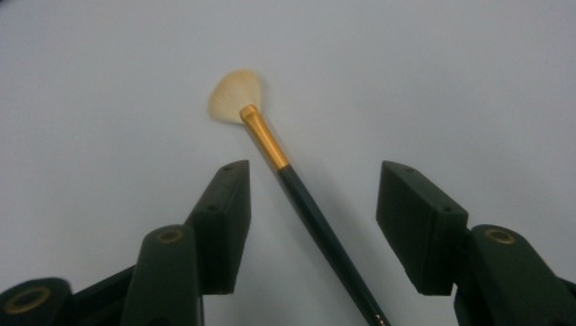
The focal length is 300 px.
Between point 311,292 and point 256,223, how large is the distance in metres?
0.038

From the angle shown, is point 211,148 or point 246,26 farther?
point 246,26

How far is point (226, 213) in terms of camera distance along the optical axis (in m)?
0.072

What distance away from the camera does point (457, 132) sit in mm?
145

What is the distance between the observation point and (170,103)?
0.491 feet

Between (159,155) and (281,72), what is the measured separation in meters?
0.074

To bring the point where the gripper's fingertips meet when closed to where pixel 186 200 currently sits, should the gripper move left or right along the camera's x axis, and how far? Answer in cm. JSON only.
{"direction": "left", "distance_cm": 5.5}

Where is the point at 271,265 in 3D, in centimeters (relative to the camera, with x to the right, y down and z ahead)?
(-0.7, 4.4, 12.7)

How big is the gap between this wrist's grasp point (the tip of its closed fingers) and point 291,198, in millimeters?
25

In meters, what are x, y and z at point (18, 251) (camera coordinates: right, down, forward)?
(-0.118, 0.039, 0.129)

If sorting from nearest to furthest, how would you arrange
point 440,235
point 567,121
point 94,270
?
point 440,235 < point 94,270 < point 567,121

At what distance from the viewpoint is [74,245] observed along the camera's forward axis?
0.425ft

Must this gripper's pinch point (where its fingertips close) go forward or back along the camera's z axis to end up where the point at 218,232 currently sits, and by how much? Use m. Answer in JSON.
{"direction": "back", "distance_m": 0.041}

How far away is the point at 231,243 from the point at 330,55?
120mm

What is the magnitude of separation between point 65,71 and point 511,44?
0.240 metres

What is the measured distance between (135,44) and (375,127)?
0.445 feet

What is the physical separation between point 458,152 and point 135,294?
0.145 meters

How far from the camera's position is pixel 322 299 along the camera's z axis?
0.123 metres

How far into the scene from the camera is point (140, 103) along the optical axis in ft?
0.490

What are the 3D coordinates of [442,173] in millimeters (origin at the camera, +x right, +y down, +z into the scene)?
(73, 5, 139)

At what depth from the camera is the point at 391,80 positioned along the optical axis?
0.154 metres

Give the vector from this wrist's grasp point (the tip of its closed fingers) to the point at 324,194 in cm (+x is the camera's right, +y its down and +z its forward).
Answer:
(0.8, 0.8, 2.4)

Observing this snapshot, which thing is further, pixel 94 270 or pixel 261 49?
pixel 261 49

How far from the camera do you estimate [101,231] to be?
0.131 metres

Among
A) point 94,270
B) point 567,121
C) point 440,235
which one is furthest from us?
point 567,121

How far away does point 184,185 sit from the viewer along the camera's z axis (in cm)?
13.7
